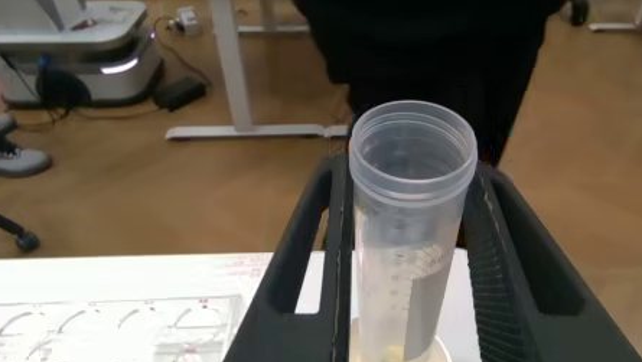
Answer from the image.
When the point at (108, 16) and the point at (113, 250) are compared by camera distance, the farther is the point at (108, 16).
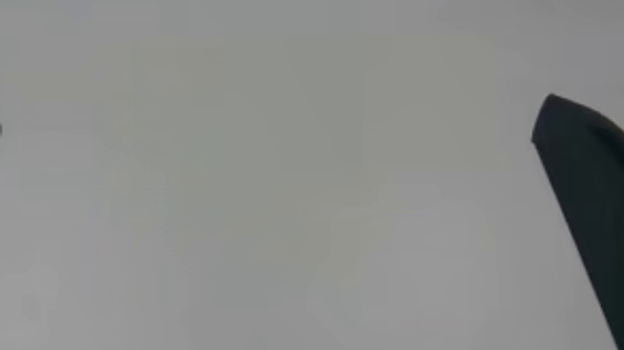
When the point at (95, 122) and the point at (610, 338) are compared by camera distance, the farther is the point at (95, 122).
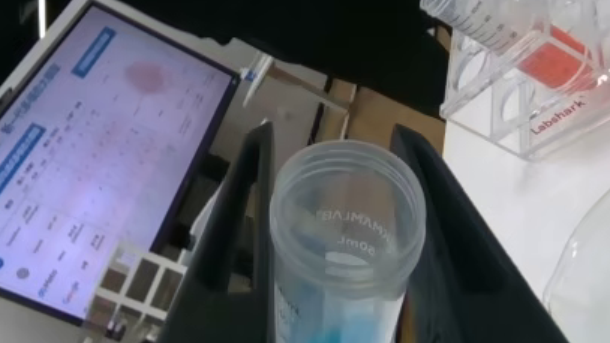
When the point at (531, 280) and the point at (110, 207) are compared by camera distance, the farther is the point at (110, 207).
